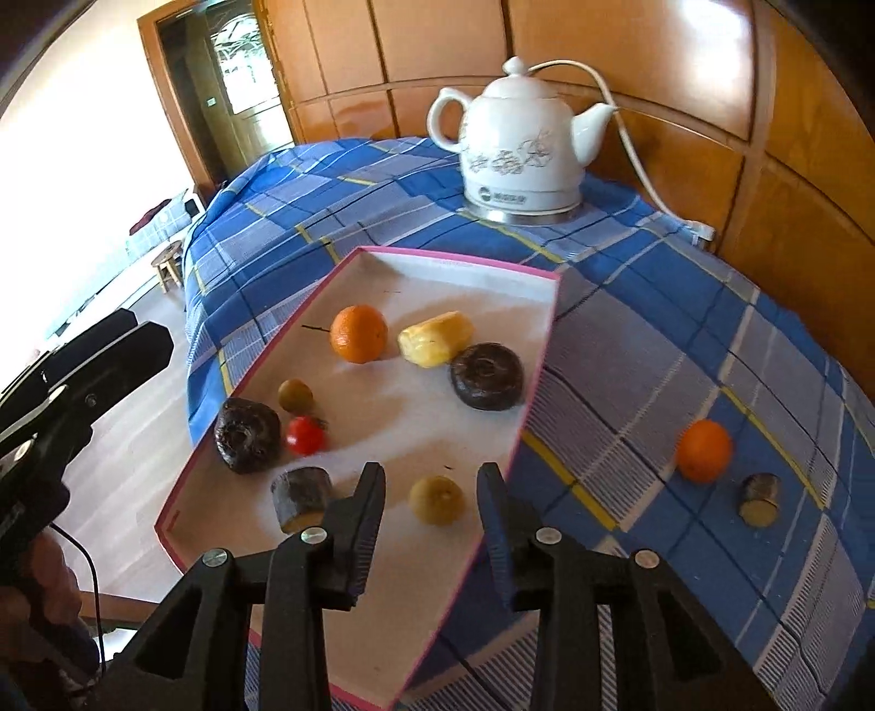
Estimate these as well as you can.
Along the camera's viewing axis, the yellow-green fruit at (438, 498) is 159 millimetres out.
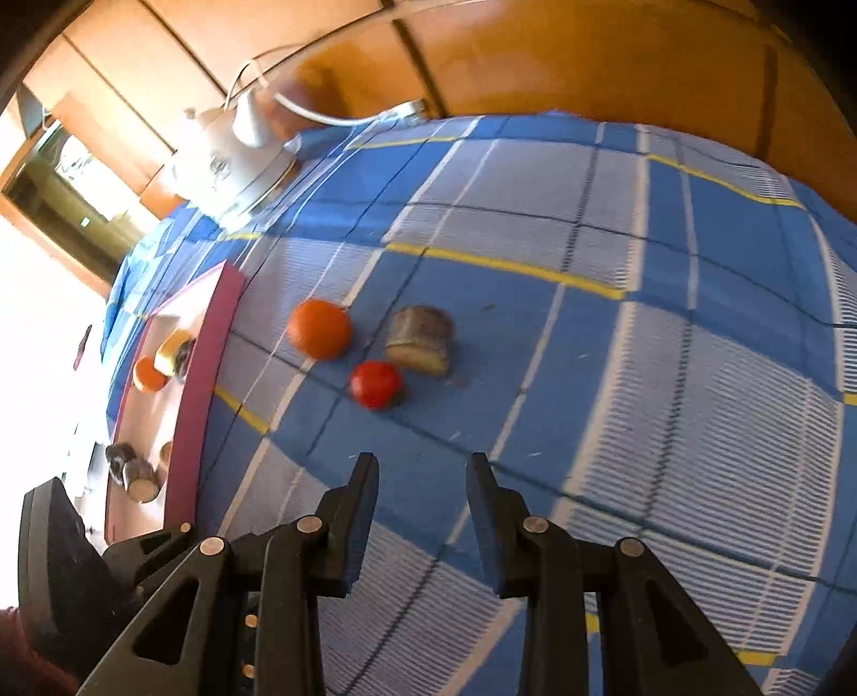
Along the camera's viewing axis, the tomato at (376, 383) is 164 millimetres out.
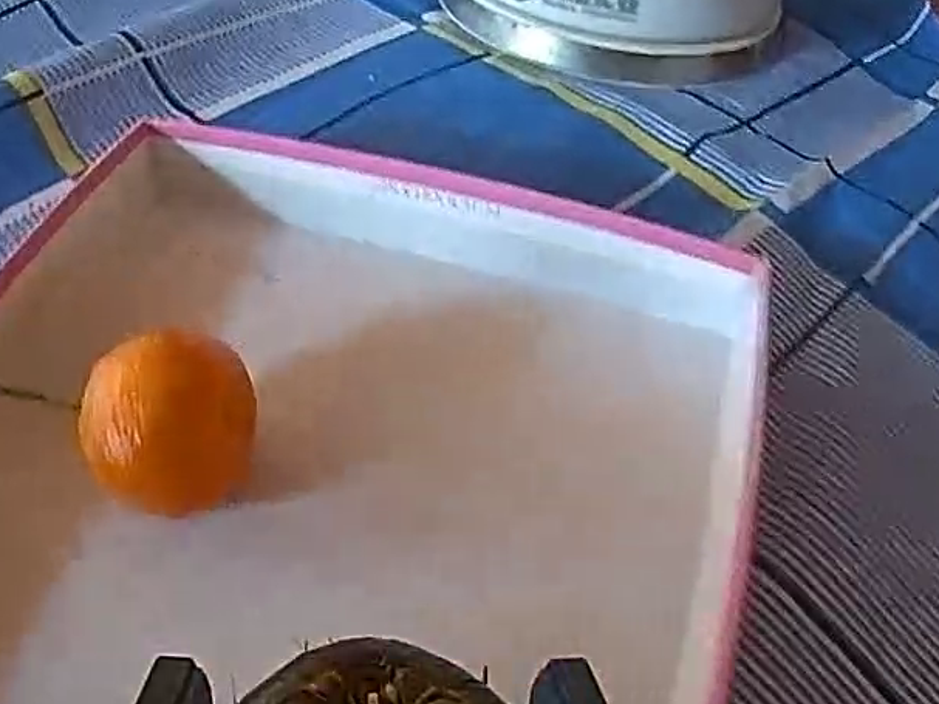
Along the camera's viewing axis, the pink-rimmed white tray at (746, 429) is 199 millimetres out.
